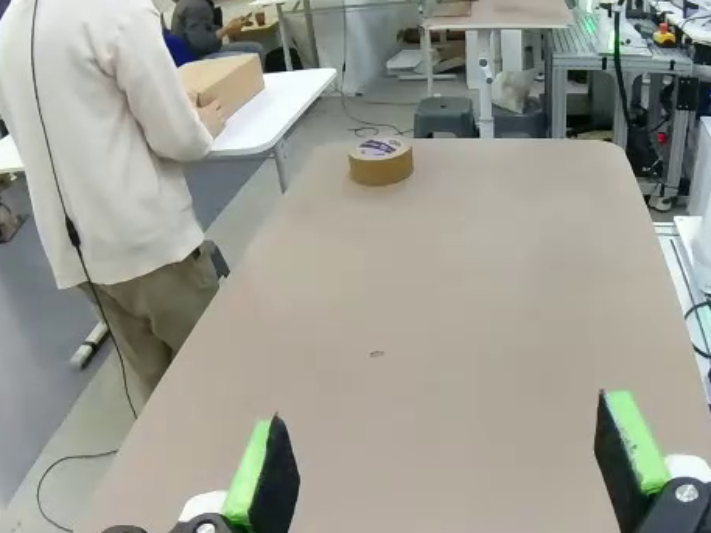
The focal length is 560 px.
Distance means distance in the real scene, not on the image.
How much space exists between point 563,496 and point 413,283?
342 millimetres

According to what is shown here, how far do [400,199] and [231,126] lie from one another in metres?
0.611

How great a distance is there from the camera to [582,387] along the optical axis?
0.527m

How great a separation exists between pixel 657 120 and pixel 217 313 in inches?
87.10

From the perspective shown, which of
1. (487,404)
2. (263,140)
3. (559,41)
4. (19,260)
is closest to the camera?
(487,404)

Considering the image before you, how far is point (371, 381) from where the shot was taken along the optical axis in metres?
0.581

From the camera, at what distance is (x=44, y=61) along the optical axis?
78.3 cm

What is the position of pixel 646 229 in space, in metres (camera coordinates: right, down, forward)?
(0.418, -0.055, 0.734)

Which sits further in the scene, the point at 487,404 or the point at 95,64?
the point at 95,64

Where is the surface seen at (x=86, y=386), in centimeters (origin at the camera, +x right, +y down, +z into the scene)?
(-98.8, 43.1, 186.3)

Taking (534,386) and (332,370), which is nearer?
(534,386)

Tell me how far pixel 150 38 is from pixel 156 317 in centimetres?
55.0

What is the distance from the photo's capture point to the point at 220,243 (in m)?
2.531

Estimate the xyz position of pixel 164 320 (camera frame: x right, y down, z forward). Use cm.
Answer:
(-39.3, 11.0, 110.3)

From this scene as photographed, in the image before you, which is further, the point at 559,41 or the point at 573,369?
the point at 559,41

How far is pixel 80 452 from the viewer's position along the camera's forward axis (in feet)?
5.248

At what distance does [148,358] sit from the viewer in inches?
48.99

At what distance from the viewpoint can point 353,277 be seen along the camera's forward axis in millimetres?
734

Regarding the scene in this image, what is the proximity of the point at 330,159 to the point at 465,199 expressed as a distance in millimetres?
300

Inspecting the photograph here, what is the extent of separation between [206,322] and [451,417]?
0.338m

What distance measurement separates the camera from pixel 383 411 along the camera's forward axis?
0.546 meters

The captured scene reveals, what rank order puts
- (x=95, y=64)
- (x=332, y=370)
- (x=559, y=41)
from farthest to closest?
(x=559, y=41) > (x=95, y=64) > (x=332, y=370)

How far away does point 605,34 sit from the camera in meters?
2.143
